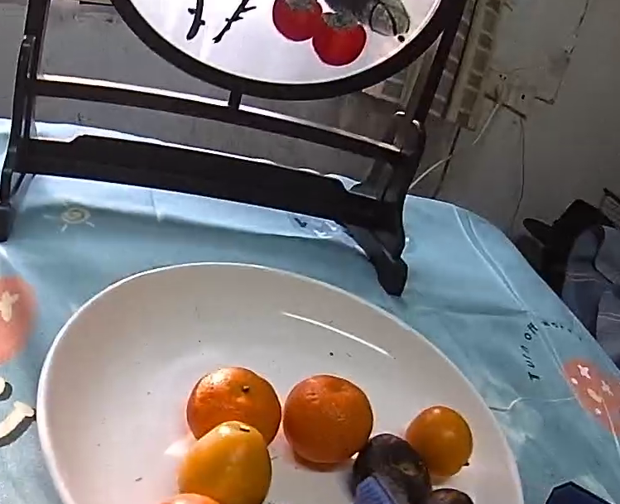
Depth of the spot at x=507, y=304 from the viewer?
About 0.515 m.
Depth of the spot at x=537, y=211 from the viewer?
About 1.389 m.
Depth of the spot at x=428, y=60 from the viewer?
About 0.455 m.
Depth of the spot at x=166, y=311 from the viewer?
About 0.287 m.
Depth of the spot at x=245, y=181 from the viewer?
About 0.452 m.
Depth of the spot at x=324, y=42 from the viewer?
About 0.402 m.
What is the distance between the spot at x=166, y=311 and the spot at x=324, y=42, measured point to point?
About 0.259 m.
